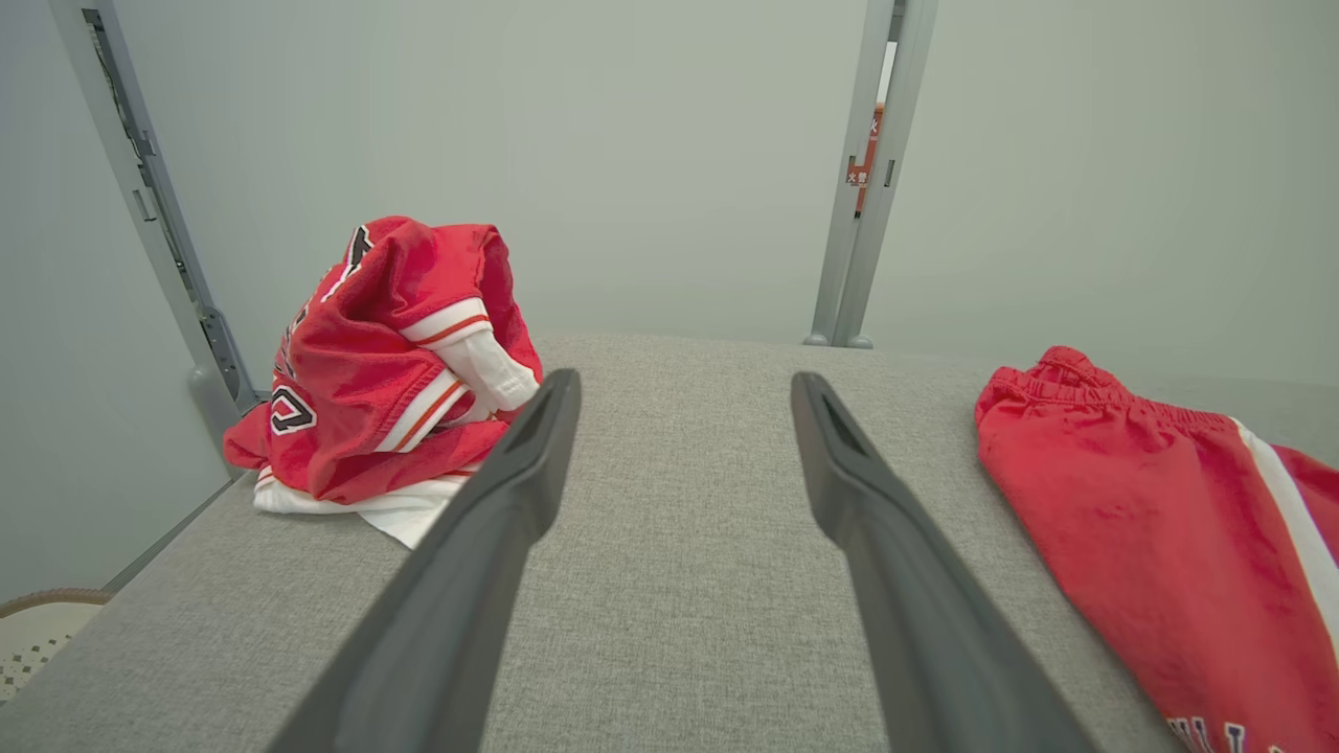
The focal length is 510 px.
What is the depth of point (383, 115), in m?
0.677
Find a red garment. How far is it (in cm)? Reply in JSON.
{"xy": [369, 425], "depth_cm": 24.3}
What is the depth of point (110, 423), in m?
0.523
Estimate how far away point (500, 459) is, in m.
0.082
